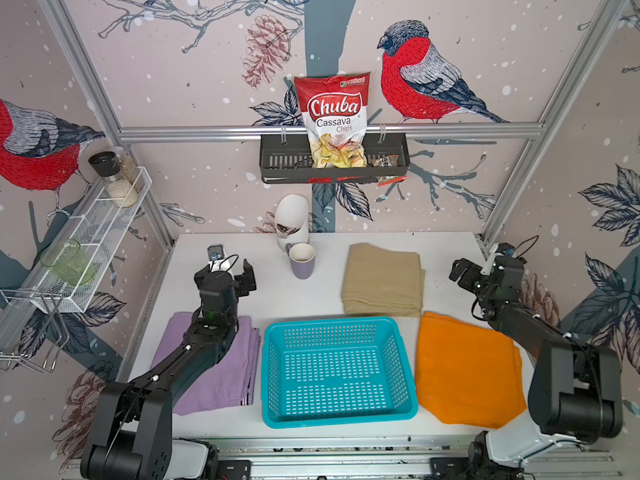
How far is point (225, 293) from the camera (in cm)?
66.8
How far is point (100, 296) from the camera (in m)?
0.913
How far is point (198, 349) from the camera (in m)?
0.588
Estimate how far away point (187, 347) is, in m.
0.572
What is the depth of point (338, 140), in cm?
86.8
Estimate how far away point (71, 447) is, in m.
0.786
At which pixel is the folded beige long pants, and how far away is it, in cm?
(377, 281), 108.2 cm
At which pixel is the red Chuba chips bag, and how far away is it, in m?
(334, 108), 0.815 m
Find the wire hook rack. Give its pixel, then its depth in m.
(30, 326), 0.688 m
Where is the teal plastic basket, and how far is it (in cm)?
(332, 371), 91.2 cm
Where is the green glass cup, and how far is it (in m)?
(71, 264), 0.677 m
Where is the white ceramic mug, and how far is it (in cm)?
(291, 215), 115.4 cm
